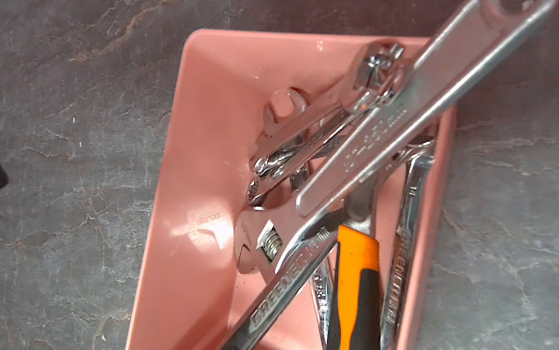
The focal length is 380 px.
Prompt: Does the gap between the lens and the long wrench at <269, 307> exceed 10 cm?
Response: yes

Prompt: What distance separates the spot at <186, 111> from the camera in centimeters?
Response: 24.3 cm

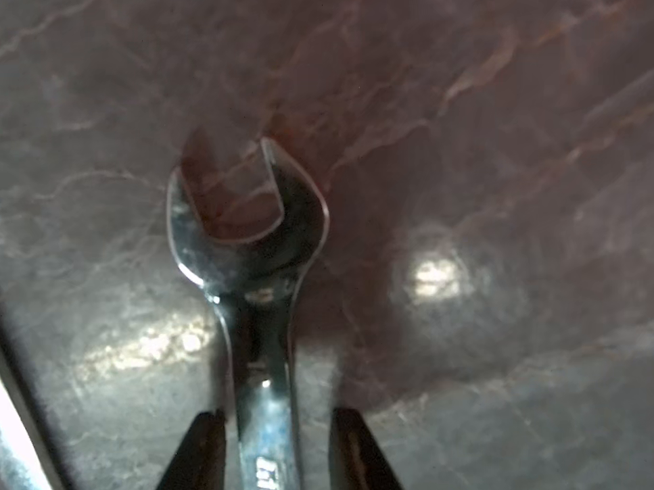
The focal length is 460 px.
Prompt: Does the gap between the lens and the spot at <634, 484> exceed 7 cm?
Response: yes

Prompt: What distance separates the wrench at <266, 317> from the camera in centimeters?
Response: 9.4 cm

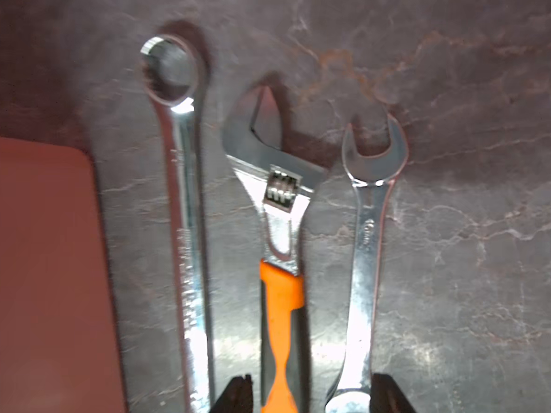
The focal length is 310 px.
Prompt: Does the gap between the lens and the open-end wrench at <365, 258> exceed 30 cm?
Response: no

Prompt: What distance separates the spot at <549, 275> from the camera in centimeters?
Response: 14.8 cm

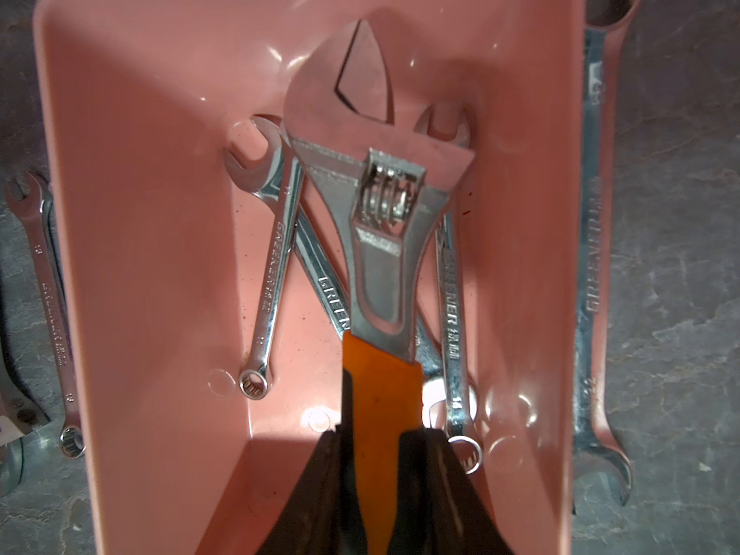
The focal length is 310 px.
Prompt: Does the gap between the lens and the spot at <262, 490> exceed 50 cm?
Response: no

Prompt: What distance separates the spot at <707, 45> from the camera in centimeters?
Response: 14.4 cm

